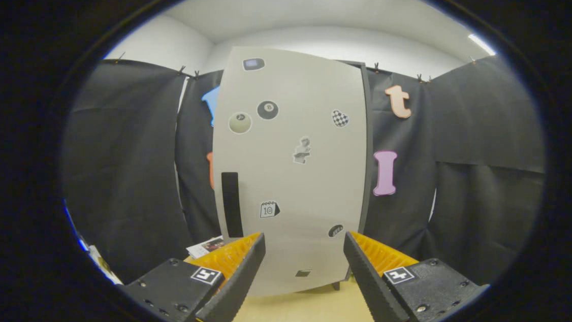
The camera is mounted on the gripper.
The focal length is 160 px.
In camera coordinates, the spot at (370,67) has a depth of 889mm.
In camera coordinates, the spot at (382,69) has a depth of 882mm.
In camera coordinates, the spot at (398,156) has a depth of 869mm.
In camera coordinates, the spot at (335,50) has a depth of 956mm.
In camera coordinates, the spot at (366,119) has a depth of 369mm.
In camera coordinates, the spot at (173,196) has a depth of 960mm.
